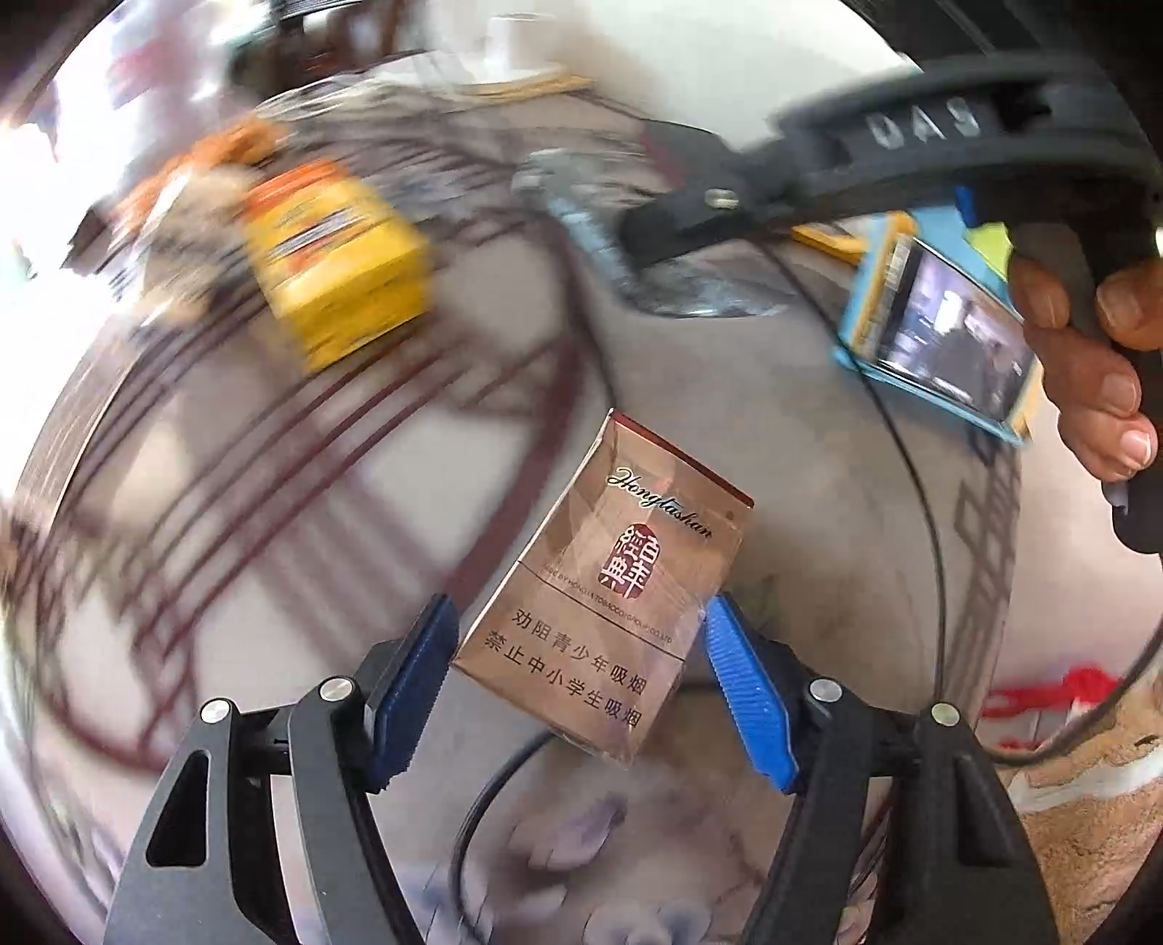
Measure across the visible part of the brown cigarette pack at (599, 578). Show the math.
Real size: about 5.4 cm
Edges: (532, 537), (695, 637)
Size in the image = sqrt((695 - 532)^2 + (637 - 537)^2) = 191 px
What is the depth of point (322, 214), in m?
0.147
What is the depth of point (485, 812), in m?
0.113
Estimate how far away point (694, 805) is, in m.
0.125
